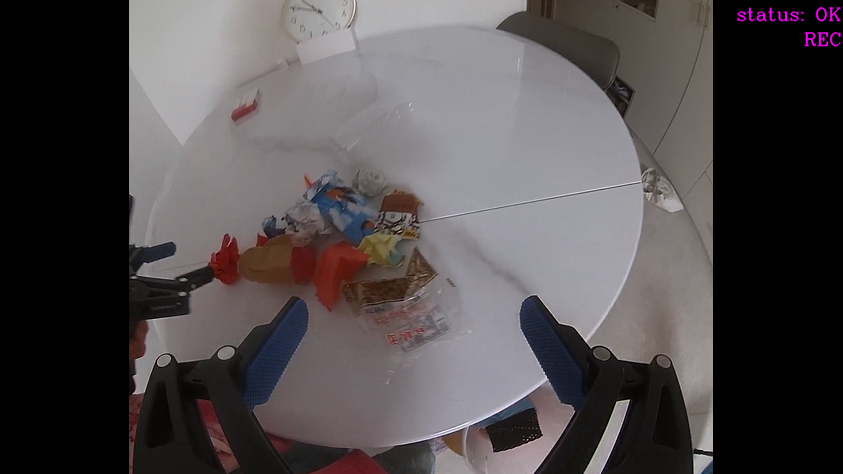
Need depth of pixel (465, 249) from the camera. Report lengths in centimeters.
28.7

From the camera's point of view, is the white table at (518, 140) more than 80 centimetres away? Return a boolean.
False

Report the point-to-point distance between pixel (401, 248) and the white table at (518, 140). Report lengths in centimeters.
25.1

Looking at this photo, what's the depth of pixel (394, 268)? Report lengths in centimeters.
28.3

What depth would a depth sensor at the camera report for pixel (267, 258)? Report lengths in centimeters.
24.8

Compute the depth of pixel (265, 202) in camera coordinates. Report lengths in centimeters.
35.6

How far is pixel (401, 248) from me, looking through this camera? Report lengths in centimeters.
29.5

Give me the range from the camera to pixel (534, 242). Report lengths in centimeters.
28.1

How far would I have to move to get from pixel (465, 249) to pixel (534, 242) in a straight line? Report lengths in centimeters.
8.4

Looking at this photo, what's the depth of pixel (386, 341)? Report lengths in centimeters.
24.6

